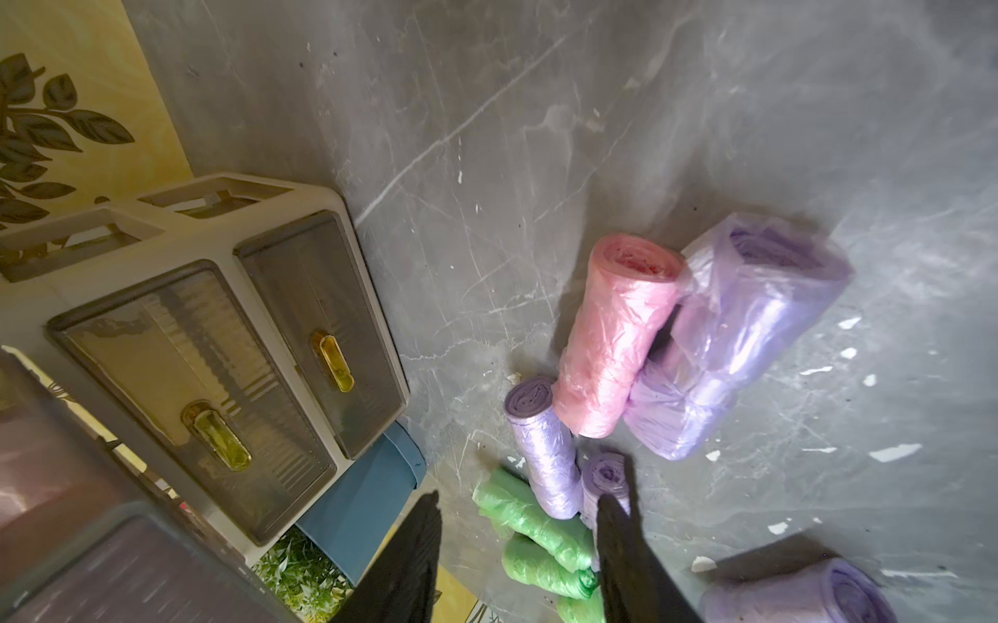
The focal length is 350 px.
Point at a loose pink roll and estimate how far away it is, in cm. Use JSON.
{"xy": [615, 335], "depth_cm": 14.7}
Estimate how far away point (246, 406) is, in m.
0.221
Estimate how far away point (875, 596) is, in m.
0.170
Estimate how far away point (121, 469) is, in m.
0.102
